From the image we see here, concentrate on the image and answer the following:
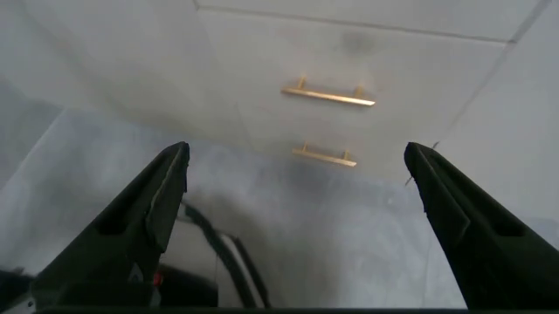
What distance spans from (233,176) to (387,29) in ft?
2.069

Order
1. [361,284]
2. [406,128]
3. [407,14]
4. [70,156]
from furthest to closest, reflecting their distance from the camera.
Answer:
[70,156]
[361,284]
[406,128]
[407,14]

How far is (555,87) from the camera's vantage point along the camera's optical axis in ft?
1.195

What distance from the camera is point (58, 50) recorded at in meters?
0.676

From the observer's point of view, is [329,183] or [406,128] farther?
[329,183]

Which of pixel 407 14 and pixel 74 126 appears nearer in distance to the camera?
pixel 407 14

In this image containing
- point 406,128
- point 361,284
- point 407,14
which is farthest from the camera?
point 361,284

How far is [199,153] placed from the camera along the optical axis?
0.933m

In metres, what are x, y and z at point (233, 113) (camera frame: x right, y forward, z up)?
(-0.107, 0.688, 0.101)

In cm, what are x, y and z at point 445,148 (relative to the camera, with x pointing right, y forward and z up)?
(32.5, 55.1, 1.4)

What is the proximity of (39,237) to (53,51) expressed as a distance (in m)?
0.587

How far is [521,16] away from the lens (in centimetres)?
30.2

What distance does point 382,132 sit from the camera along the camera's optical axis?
566mm

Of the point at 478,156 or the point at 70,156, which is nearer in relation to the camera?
the point at 478,156

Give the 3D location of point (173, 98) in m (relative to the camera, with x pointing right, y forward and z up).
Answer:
(-0.261, 0.711, 0.144)

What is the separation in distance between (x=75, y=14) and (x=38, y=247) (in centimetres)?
74.5

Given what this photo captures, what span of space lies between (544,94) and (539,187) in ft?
0.982

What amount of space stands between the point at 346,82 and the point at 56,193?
1.018m

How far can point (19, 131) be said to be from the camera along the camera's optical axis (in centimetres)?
99.8

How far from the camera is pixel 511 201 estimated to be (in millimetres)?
656

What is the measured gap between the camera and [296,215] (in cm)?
80.1

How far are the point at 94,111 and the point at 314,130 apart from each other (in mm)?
811

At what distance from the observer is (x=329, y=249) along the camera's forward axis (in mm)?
748
